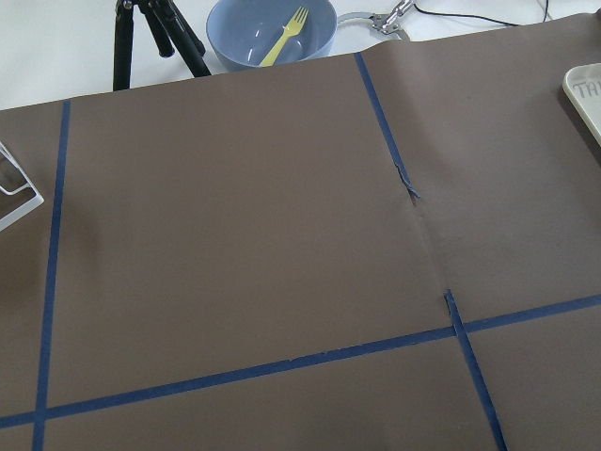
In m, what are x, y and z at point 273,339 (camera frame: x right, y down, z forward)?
(-0.027, 0.111, 0.426)

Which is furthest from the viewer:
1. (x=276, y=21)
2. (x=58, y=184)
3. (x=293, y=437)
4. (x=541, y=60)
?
(x=276, y=21)

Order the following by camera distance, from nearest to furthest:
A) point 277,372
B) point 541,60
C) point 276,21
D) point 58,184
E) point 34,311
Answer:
point 277,372, point 34,311, point 58,184, point 541,60, point 276,21

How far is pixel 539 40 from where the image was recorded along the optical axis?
0.61 metres

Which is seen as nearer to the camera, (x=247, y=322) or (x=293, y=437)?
(x=293, y=437)

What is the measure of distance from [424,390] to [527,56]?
1.544ft

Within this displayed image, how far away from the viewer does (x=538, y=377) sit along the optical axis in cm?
40.1

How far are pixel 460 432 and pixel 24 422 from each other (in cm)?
39.2

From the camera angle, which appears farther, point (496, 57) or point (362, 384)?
point (496, 57)

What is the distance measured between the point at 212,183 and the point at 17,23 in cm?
62.1

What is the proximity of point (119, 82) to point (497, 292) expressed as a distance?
0.56 metres

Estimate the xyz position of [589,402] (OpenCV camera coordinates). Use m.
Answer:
(0.259, 0.159, 0.389)

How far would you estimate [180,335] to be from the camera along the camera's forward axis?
0.43 metres

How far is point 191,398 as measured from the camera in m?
0.40

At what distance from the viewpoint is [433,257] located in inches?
18.16

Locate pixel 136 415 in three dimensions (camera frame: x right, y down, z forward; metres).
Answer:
(-0.149, 0.173, 0.396)

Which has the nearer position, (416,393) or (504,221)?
(416,393)

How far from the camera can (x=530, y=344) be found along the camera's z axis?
41.6 cm

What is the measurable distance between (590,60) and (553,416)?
471 mm

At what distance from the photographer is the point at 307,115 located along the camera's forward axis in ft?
1.83

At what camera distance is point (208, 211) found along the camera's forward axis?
49.5 centimetres

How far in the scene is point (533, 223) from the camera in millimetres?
477

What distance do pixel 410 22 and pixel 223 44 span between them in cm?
34.7
